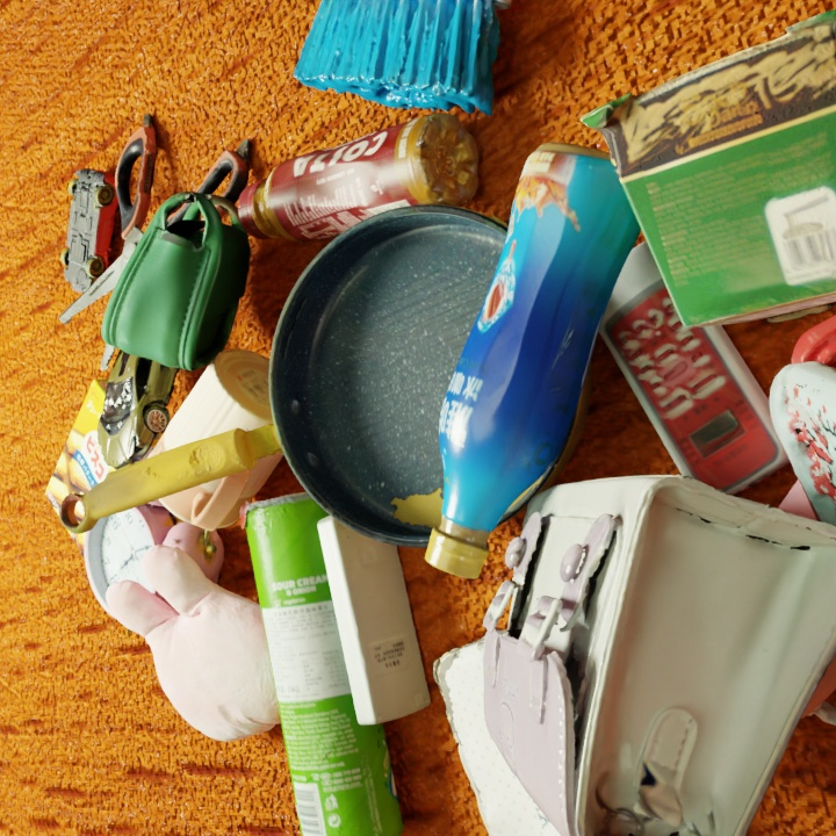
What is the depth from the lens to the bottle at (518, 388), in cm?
53.8
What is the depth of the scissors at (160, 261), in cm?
83.7
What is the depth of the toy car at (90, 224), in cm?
92.4
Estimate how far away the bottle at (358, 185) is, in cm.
68.5
